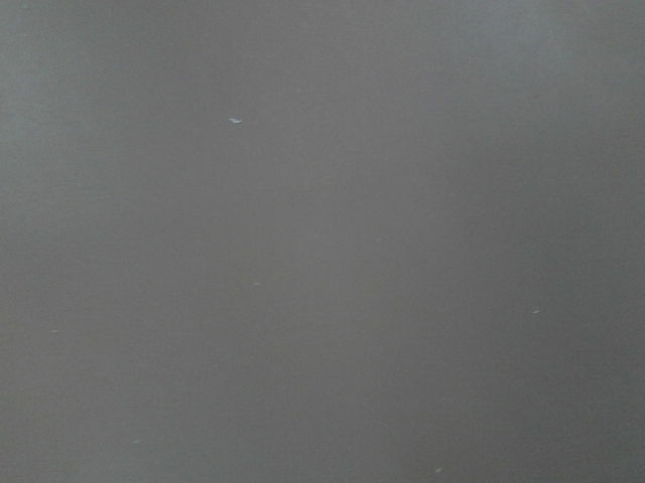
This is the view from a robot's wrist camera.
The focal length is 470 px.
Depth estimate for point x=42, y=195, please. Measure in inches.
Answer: 13.8 in
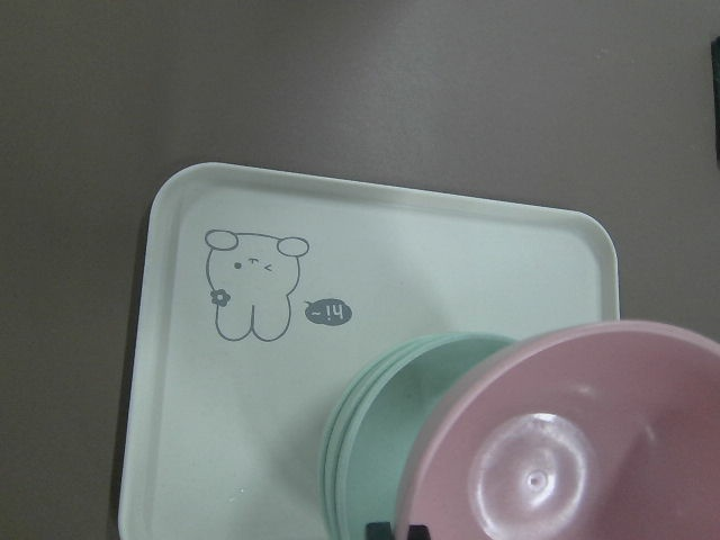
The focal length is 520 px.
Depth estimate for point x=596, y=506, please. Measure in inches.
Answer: 8.7 in
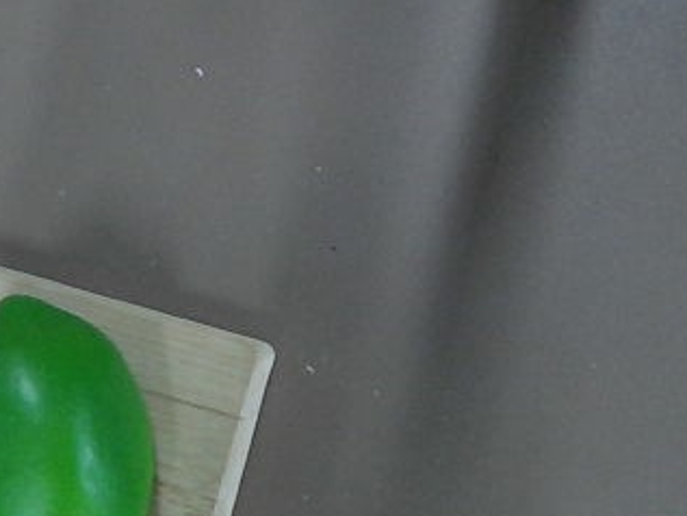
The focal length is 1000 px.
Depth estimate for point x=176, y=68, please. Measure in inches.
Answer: 11.6 in
